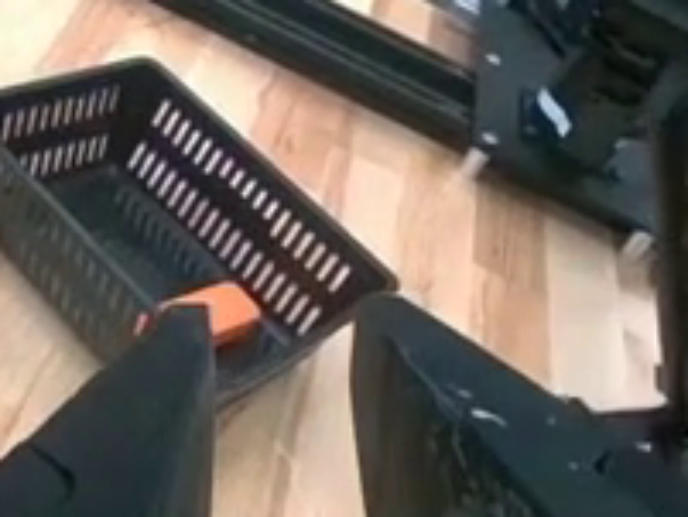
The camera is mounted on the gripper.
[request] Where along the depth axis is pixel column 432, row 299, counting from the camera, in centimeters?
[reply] Close to 55 cm.
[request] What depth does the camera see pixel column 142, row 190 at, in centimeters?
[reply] It's 50 cm away.
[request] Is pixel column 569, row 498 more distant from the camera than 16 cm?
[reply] no
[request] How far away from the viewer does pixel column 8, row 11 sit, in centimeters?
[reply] It's roughly 56 cm from the lens.
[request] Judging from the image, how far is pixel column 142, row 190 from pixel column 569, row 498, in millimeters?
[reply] That's roughly 445 mm.
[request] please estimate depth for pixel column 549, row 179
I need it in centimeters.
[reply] I'd say 66 cm.
